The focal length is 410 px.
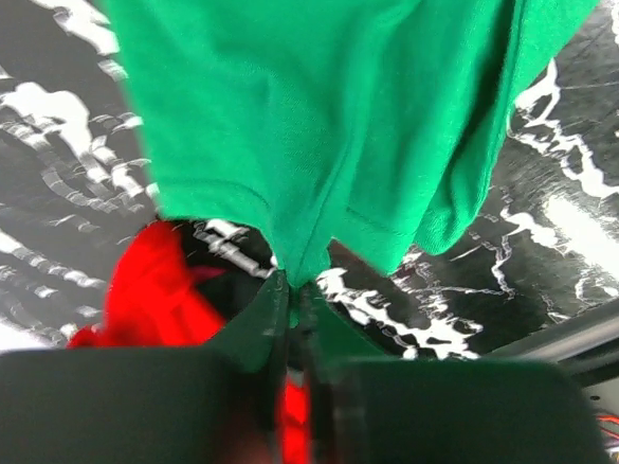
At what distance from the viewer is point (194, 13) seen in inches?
6.21

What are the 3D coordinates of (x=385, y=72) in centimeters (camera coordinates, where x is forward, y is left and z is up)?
(16.2, -3.0, 6.3)

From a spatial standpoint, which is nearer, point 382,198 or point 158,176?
point 382,198

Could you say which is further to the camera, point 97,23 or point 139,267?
point 139,267

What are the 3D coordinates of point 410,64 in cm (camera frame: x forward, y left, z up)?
(15.6, -3.8, 6.4)

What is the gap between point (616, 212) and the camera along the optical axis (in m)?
0.191

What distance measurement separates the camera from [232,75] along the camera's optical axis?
0.561 ft

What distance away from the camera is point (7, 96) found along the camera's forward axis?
0.642ft

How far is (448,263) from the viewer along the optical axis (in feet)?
0.741

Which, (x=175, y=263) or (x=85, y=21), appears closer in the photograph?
(x=85, y=21)

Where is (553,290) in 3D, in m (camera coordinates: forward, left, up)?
(0.228, -0.135, -0.032)

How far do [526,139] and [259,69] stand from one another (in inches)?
4.54

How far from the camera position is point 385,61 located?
160 millimetres

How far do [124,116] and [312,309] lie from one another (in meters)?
0.147

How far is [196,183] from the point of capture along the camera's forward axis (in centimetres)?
21.1

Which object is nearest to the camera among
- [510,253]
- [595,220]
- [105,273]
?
[595,220]

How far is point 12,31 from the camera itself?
0.174m

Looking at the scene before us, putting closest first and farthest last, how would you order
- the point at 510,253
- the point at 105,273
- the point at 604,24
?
the point at 604,24
the point at 510,253
the point at 105,273

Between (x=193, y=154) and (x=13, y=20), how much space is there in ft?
0.300

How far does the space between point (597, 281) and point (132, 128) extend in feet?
0.825

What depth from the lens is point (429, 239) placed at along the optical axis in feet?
0.692

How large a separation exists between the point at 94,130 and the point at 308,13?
122 mm

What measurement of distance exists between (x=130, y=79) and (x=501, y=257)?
20.2cm
